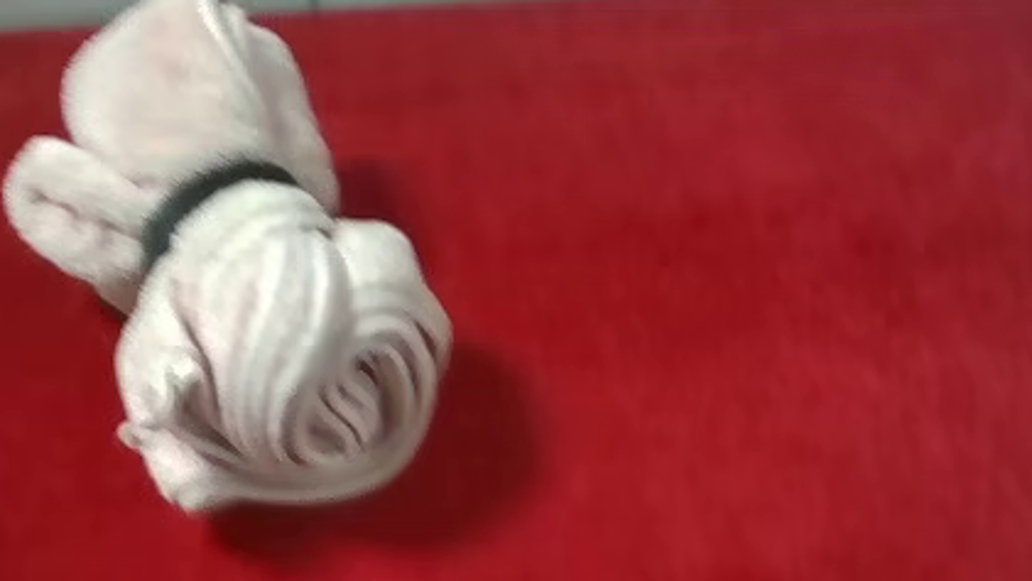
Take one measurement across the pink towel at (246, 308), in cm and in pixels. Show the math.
Real span ≈ 18.5 cm
Endpoints: (84, 50), (360, 490)
Span in the image = √((360 − 84)² + (490 − 50)²) = 519 px
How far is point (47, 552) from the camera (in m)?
0.47
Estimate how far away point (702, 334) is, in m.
0.54
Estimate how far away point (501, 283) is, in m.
0.55
